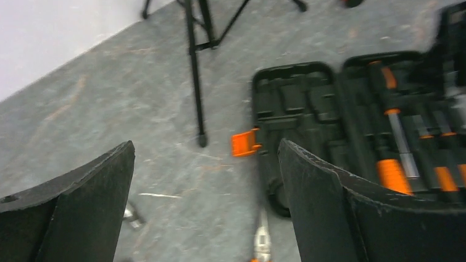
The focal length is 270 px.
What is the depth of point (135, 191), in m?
0.444
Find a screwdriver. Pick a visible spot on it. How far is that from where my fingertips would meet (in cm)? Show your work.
Where the fingertips would meet: pixel (206, 147), depth ≈ 14.9 cm
Screwdriver: pixel (383, 80), depth ≈ 42.5 cm
Ahead = object depth − fingertip depth = 42.5 − 14.9 = 27.6 cm
Right of the fingertips ≈ 28.0 cm
Down from the fingertips ≈ -7.4 cm
Total distance = √(ahead² + right² + down²) = √(27.6² + 28.0² + (-7.4)²) = 40.0 cm
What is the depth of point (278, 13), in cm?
56.6
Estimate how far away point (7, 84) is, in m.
0.571
